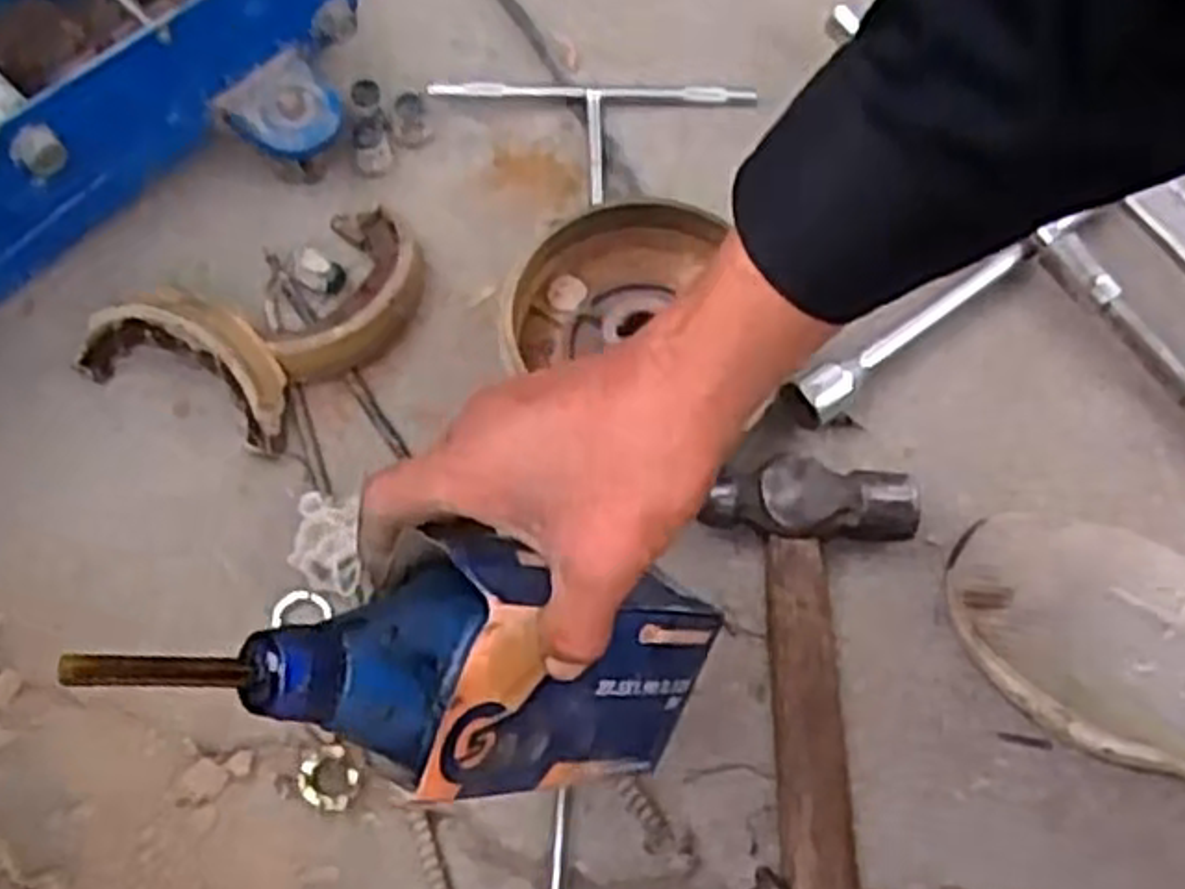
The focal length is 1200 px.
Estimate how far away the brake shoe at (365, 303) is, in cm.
64.4
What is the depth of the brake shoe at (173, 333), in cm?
61.6
